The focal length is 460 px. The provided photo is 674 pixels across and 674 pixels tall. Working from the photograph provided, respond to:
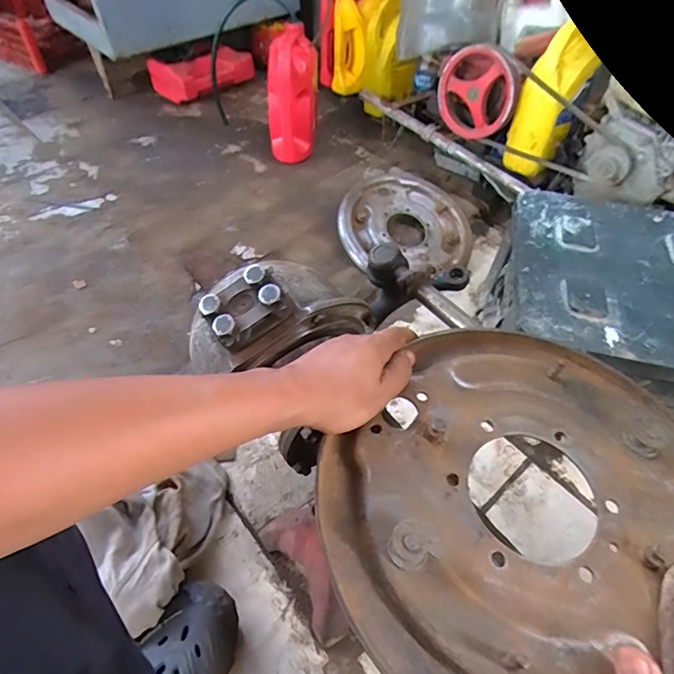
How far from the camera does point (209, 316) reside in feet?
1.241

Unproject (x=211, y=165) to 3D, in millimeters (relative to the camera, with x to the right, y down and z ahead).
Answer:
(-309, -422, 1129)

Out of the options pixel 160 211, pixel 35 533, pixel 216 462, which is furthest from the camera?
pixel 160 211

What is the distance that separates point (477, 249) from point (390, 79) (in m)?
0.535

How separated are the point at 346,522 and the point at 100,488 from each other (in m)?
0.160

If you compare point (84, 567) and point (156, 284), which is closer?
point (84, 567)

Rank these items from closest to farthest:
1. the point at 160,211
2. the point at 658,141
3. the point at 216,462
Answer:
the point at 216,462 < the point at 658,141 < the point at 160,211

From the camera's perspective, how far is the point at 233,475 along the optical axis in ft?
2.292

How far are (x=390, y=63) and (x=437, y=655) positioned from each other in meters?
1.244

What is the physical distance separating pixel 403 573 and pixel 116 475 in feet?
0.594

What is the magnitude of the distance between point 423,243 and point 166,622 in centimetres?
79.5

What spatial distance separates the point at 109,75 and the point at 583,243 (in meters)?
1.157

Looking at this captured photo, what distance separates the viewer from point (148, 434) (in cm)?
25.2

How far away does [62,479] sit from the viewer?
22.2 cm

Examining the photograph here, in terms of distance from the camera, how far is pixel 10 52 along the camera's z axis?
1149 millimetres

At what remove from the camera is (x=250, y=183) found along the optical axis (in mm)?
1111

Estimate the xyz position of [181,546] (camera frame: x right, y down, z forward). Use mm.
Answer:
(-191, 258, 567)

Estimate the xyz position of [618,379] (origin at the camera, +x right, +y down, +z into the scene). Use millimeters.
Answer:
(249, 38, 406)

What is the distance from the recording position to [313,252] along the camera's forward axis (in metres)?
0.973

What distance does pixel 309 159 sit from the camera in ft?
3.853

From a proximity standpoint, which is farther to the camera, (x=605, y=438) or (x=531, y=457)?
(x=531, y=457)

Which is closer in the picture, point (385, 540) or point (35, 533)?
point (35, 533)

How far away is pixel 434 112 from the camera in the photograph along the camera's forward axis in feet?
3.496
